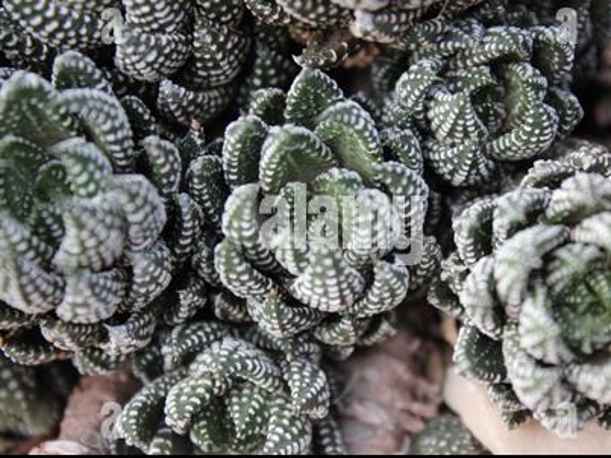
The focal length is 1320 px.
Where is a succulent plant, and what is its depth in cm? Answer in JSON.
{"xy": [337, 226], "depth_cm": 24.8}
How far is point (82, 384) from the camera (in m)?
0.285
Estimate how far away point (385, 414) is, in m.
0.283
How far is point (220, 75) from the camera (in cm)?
26.1
